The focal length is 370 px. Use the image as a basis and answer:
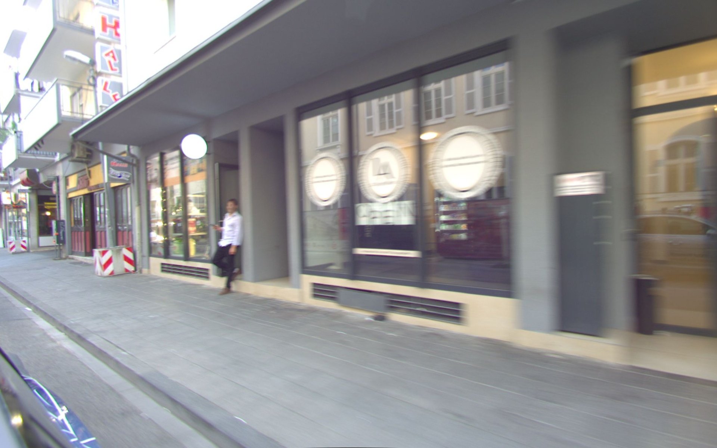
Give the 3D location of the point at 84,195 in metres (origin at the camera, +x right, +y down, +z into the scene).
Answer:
(-10.95, -1.08, 15.20)

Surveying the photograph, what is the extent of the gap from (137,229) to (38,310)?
388cm

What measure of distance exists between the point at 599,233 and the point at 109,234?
14.0m

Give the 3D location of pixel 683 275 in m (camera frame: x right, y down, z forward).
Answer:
(3.55, 0.55, 4.00)

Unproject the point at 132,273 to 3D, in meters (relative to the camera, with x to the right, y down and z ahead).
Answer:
(-6.33, 1.41, 10.70)

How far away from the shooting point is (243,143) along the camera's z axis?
23.2 feet

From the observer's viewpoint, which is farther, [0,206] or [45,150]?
[0,206]

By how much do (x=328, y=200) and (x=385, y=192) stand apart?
1069 millimetres

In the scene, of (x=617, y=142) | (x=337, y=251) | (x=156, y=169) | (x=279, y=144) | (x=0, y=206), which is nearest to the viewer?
(x=617, y=142)

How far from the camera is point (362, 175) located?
17.0 ft

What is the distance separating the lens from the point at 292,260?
7.62m

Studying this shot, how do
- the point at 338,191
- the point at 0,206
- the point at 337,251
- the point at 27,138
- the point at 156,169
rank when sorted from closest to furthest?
1. the point at 338,191
2. the point at 337,251
3. the point at 156,169
4. the point at 27,138
5. the point at 0,206

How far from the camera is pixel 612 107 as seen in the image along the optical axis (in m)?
3.70

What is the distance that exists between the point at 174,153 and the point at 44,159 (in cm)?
1250

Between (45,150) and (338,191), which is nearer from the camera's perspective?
(338,191)

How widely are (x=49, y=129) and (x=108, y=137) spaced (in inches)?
164

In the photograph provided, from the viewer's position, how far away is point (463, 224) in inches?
166

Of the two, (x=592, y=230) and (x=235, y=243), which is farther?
(x=235, y=243)

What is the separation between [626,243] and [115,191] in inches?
554

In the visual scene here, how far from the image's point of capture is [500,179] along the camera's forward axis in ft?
13.2

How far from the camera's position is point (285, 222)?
297 inches

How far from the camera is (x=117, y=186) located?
481 inches

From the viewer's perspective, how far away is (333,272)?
652 centimetres
